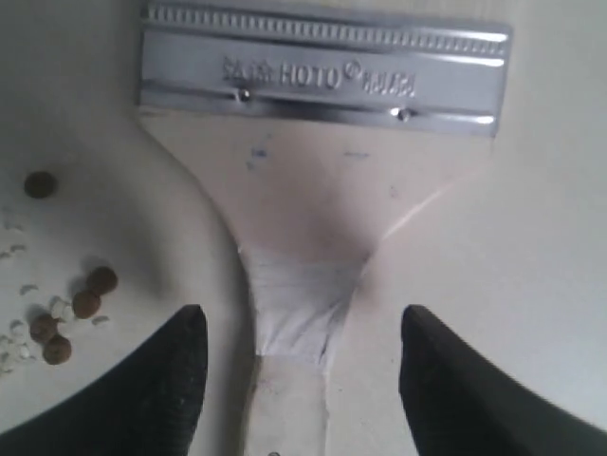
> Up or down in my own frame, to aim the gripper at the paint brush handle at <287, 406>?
down
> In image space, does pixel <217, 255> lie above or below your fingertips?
above
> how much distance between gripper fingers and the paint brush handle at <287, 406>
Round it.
3 centimeters
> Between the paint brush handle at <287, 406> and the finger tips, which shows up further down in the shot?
the paint brush handle at <287, 406>
